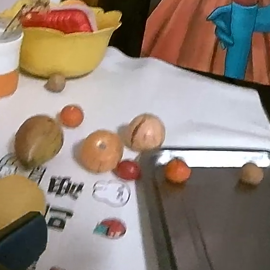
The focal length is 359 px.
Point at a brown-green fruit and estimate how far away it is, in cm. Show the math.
Location: (38, 139)
Opposite edges: (24, 122), (51, 159)
Span in pixels = √((51 − 24)² + (159 − 122)²) = 46 px
True span ≈ 5.0 cm
Distance = focal length × true span / span in pixels = 359 × 5.0 / 46 = 39.0 cm
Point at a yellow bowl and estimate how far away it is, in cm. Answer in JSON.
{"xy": [66, 51], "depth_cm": 53.3}
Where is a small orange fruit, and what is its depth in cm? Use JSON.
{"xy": [175, 170], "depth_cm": 40.4}
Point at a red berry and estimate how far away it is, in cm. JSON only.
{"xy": [127, 169], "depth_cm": 39.3}
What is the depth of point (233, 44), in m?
0.963
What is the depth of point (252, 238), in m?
0.347
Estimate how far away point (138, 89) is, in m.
0.610
